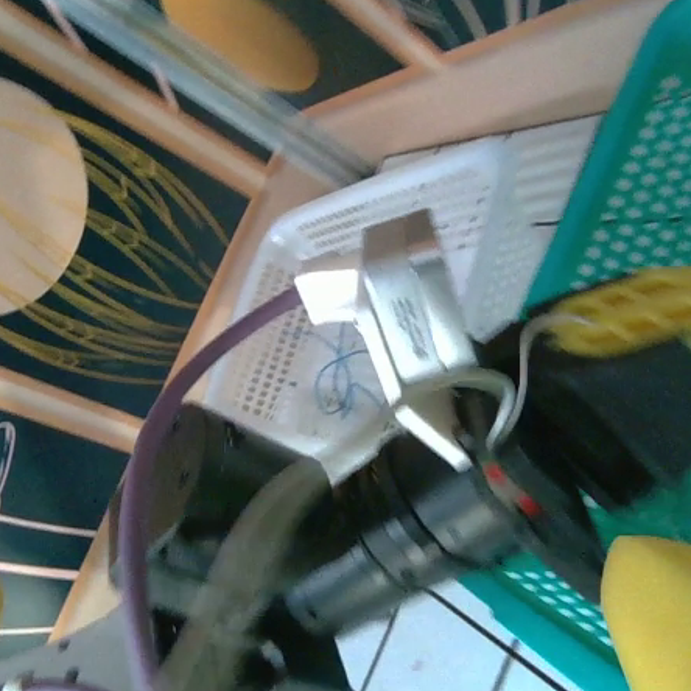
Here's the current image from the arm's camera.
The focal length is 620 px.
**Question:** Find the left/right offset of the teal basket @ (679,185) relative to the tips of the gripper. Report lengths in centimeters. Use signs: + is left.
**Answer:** -22.5

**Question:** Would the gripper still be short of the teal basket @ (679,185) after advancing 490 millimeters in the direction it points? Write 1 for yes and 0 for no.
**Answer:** 0

